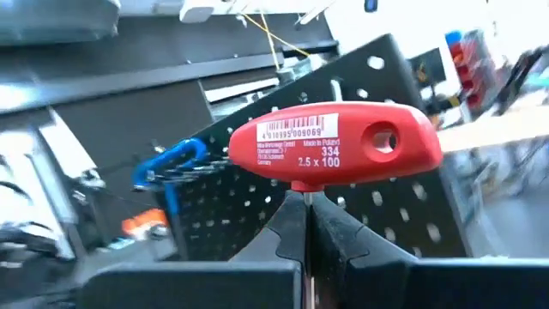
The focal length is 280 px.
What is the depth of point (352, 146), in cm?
8.4
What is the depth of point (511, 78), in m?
2.404
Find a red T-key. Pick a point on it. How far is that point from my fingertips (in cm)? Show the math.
Where the fingertips would meet: pixel (306, 202), depth ≈ 10.9 cm
Red T-key: pixel (336, 145), depth ≈ 8.6 cm
Forward = object depth − fingertip depth = 8.6 − 10.9 = -2.3 cm
Right of the fingertips ≈ 0.7 cm
Down from the fingertips ≈ -2.2 cm
Straight-line distance = √(forward² + right² + down²) = √((-2.3)² + 0.7² + (-2.2)²) = 3.3 cm
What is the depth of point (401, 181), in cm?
16.3
